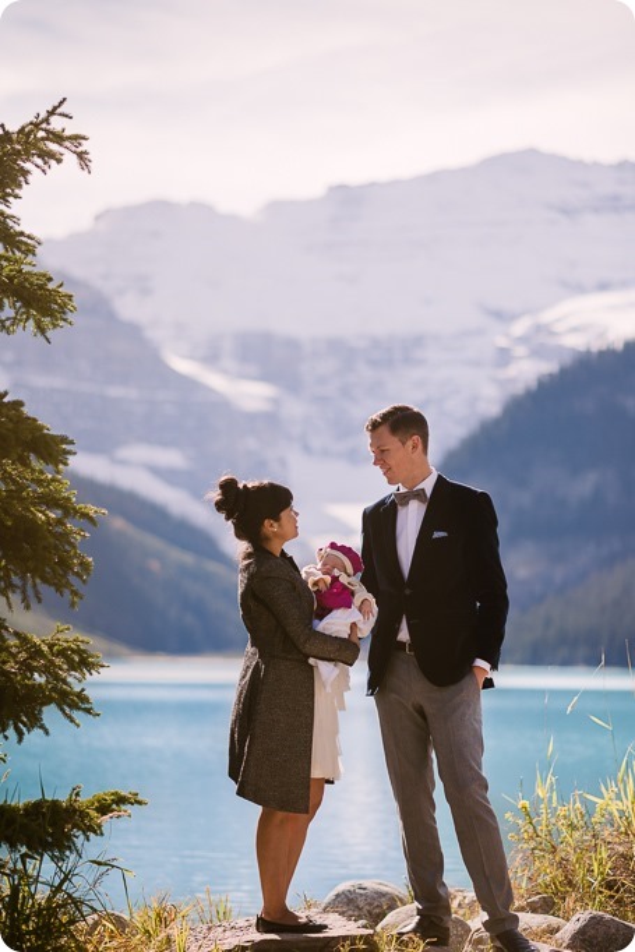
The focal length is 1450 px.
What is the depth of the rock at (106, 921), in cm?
621.1
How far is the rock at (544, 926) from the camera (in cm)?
628.9
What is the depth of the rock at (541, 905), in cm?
693.0
